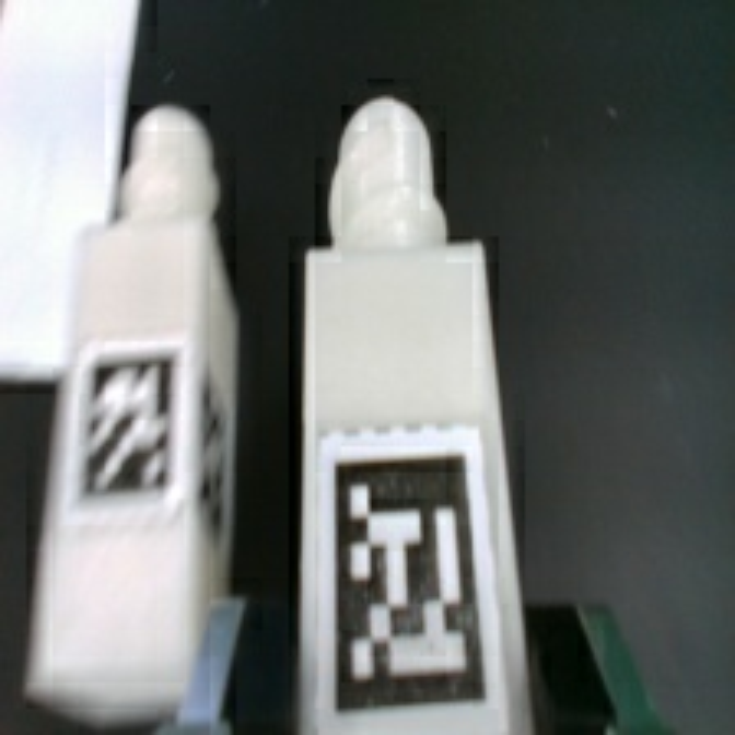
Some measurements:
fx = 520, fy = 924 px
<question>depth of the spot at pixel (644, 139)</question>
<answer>The camera is 0.173 metres from the spot at pixel (644, 139).</answer>
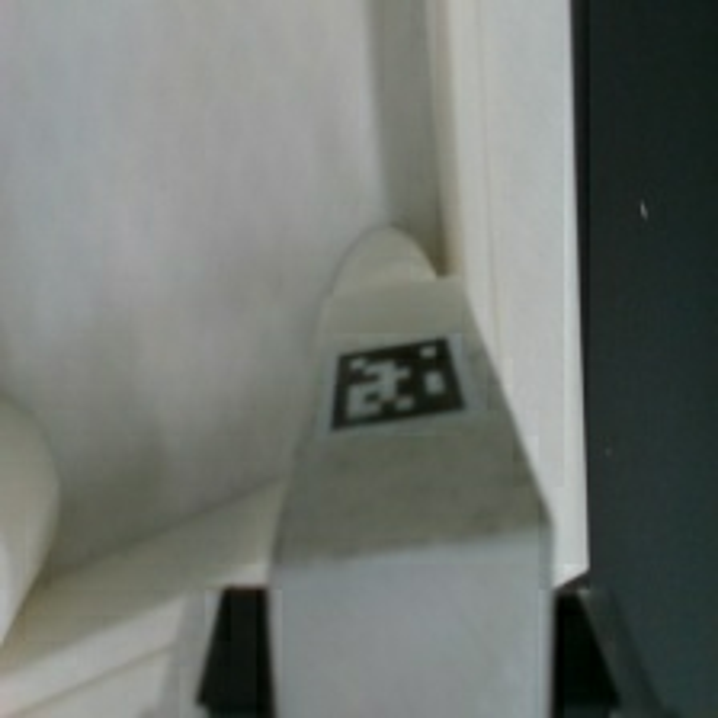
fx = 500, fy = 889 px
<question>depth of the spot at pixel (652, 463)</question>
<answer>The camera is 0.170 metres from the spot at pixel (652, 463).</answer>
